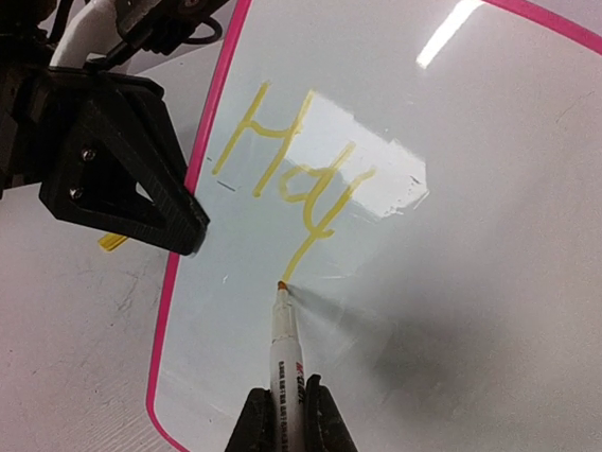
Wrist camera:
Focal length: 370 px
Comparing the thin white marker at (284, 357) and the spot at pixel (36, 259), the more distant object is the spot at pixel (36, 259).
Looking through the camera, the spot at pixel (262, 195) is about 0.14 meters away.
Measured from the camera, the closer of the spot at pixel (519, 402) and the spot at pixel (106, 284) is the spot at pixel (519, 402).
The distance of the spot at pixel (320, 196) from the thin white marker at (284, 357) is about 0.06 meters.
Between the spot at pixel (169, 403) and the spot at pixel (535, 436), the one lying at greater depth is the spot at pixel (169, 403).
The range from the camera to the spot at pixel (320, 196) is 0.13 meters.
